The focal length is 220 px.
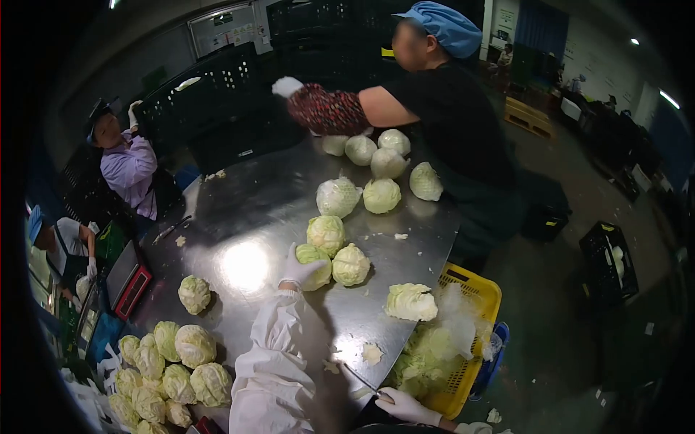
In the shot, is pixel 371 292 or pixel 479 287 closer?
pixel 371 292

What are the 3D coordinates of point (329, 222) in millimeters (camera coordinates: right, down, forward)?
(-115, 0, 624)

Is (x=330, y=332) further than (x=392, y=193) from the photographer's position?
No

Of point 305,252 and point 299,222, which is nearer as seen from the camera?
point 305,252

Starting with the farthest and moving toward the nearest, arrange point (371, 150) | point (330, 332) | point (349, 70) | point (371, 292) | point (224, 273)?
point (349, 70) > point (371, 150) > point (224, 273) > point (371, 292) > point (330, 332)

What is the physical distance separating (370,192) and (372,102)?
324 millimetres

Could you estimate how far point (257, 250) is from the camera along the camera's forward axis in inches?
28.17

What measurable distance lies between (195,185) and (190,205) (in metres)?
0.197

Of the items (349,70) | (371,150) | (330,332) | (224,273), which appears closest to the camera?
(330,332)

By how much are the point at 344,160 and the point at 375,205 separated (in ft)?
1.533

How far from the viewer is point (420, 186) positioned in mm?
771

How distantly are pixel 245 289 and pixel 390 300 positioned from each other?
1.547 feet

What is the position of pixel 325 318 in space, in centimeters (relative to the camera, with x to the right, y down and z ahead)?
(-12.5, 26.7, 57.0)

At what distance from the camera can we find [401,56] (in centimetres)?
52.7

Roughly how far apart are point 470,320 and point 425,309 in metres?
0.434

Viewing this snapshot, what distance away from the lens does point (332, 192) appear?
69.1 centimetres

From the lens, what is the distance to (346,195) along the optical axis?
706 mm

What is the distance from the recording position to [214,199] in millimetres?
919

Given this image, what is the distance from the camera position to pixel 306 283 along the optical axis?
0.524 m

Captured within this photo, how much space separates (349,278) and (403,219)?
12.61 inches

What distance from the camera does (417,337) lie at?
35.76 inches

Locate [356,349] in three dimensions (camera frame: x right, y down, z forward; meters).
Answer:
(-0.037, 0.338, 0.521)

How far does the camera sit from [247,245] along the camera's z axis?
734 mm
